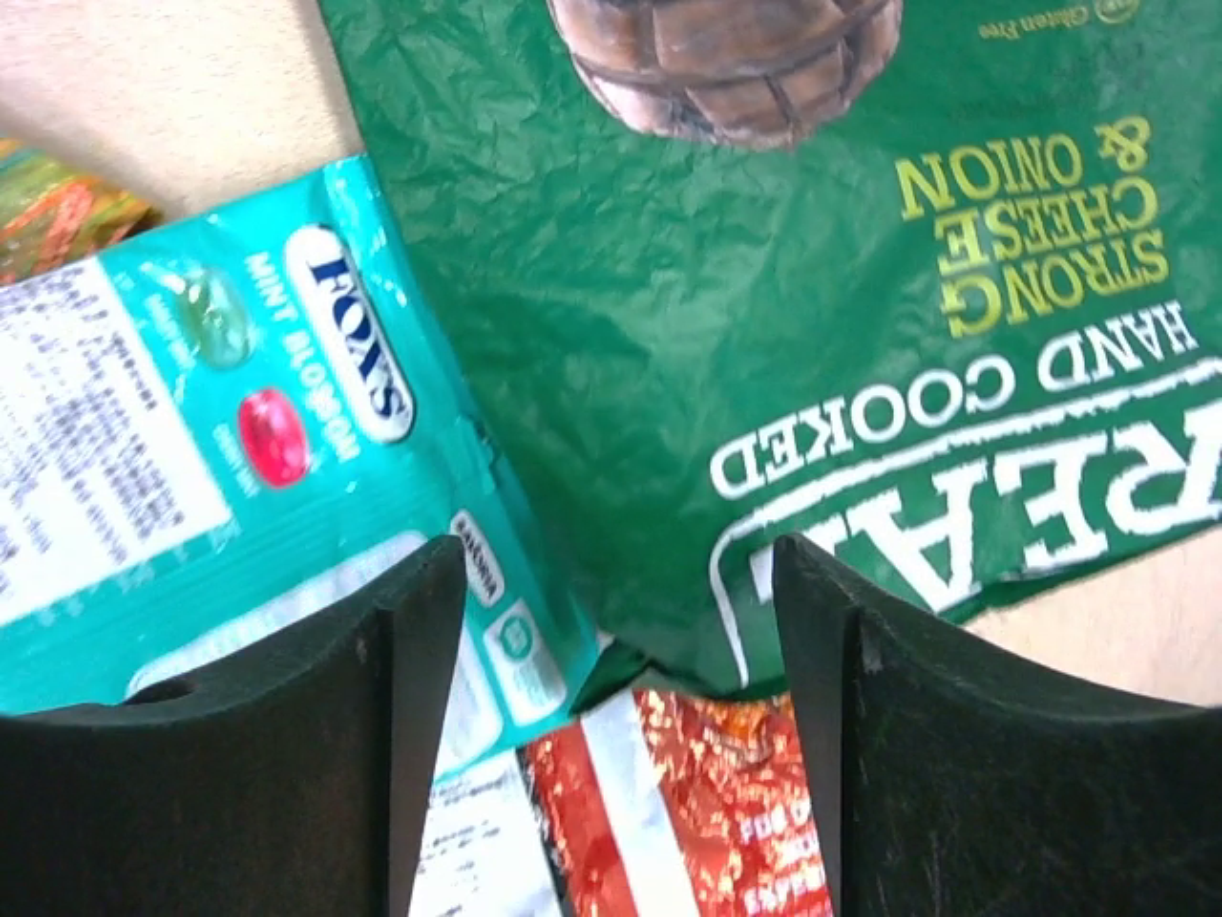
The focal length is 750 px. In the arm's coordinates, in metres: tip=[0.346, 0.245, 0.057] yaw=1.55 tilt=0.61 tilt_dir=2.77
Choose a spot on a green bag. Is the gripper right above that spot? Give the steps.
Green bag: pixel (913, 339)
Going straight down, the gripper lands at: (614, 540)
Gap right in the picture ≈ 0.063 m
Gap up in the picture ≈ 0.038 m
Picture right, in the arm's axes = (cos(yaw), sin(yaw)) = (cos(1.55), sin(1.55)) = (0.021, 1.000)
Picture up, in the arm's axes = (-sin(yaw), cos(yaw)) = (-1.000, 0.021)
Move = gap right * picture right + gap up * picture up = 0.063 * (0.021, 1.000) + 0.038 * (-1.000, 0.021) = (-0.037, 0.064) m
New position = tip + move = (0.346, 0.245) + (-0.037, 0.064) = (0.309, 0.309) m
Length of the move = sqrt((-0.037)^2 + 0.064^2) = 0.074 m
Lined up (within 0.02 m)? 0.074 >= 0.02, so no
